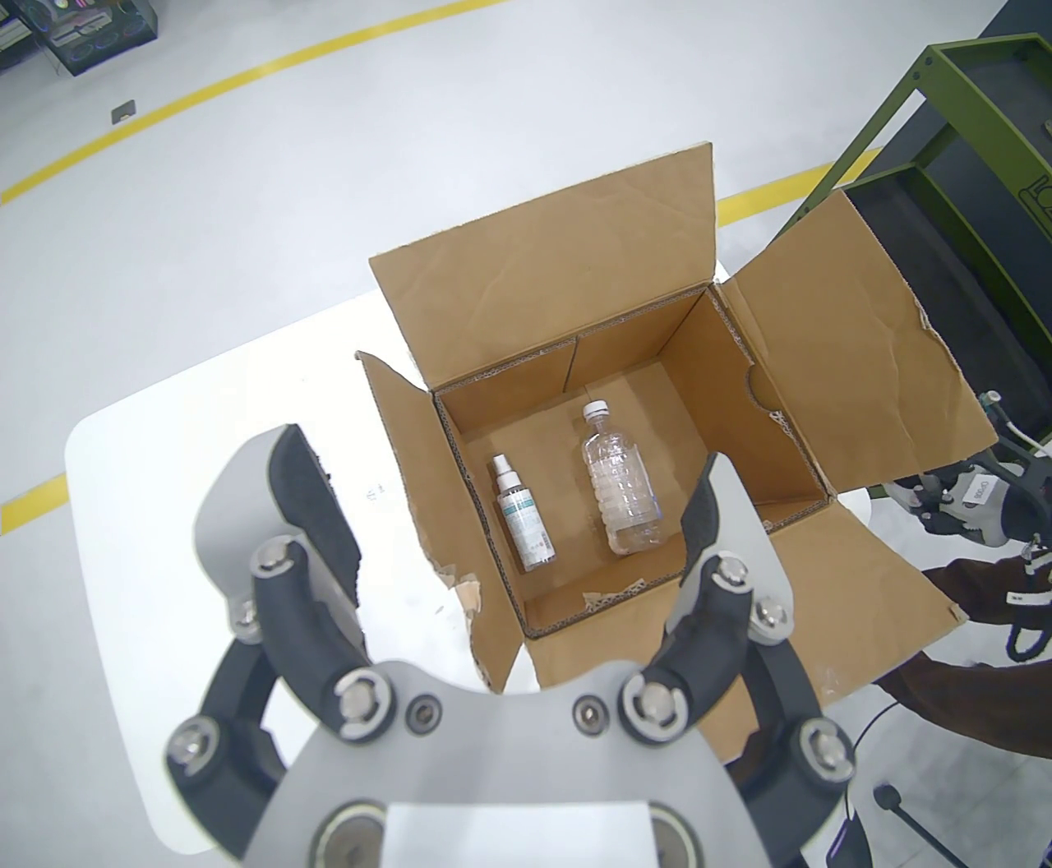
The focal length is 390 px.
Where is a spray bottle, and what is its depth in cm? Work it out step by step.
Position in the image: (519, 514)
Edges: (498, 455), (541, 565)
Size in pixels = √((541 − 498)² + (565 − 455)²) = 118 px
Real size ≈ 13.9 cm
Distance = focal length × real size / size in pixels = 390 × 13.9 / 118 = 45.9 cm
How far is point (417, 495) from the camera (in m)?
0.24
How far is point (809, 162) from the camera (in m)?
1.38
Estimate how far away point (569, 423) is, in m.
0.52
